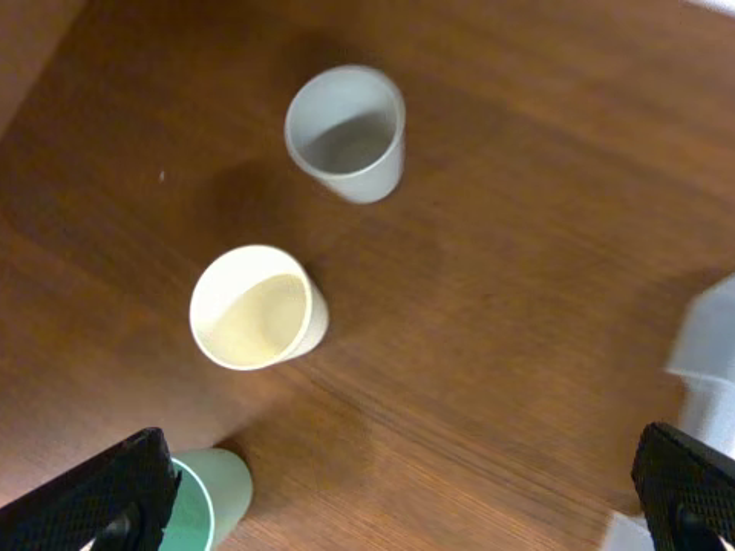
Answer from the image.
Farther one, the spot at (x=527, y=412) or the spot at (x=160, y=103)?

The spot at (x=160, y=103).

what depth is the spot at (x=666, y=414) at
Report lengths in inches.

About 13 inches.

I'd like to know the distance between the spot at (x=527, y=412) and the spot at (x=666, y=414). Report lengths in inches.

About 4 inches.

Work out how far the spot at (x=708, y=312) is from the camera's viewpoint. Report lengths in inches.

About 12 inches.

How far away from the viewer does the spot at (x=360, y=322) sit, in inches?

About 15 inches.

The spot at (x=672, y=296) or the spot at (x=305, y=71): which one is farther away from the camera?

The spot at (x=305, y=71).

